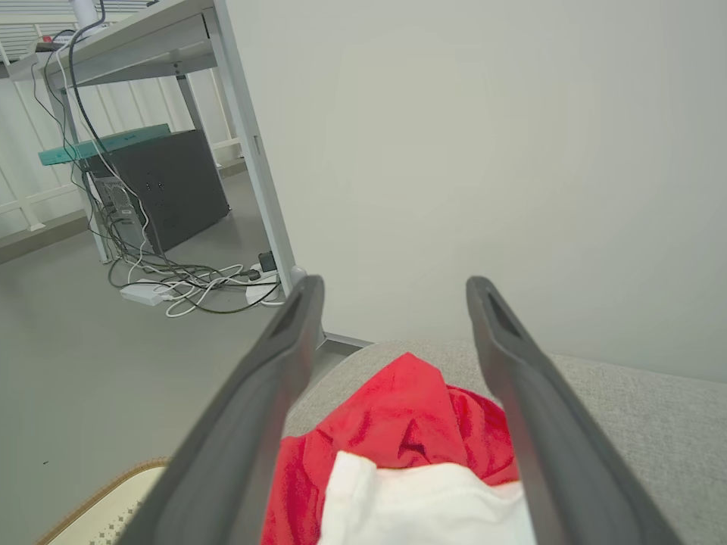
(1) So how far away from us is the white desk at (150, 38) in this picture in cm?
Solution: 87.3 cm from the camera.
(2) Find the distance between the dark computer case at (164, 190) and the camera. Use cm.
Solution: Roughly 163.4 cm from the viewpoint.
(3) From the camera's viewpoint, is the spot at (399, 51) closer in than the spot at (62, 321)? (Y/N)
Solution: Y
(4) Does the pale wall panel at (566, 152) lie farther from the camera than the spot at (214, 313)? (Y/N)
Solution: N
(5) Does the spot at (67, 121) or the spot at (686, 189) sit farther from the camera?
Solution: The spot at (67, 121), by depth.
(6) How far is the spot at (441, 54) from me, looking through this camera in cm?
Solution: The spot at (441, 54) sits about 44.5 cm away.
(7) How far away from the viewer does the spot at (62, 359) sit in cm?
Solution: It's roughly 113.6 cm from the lens.
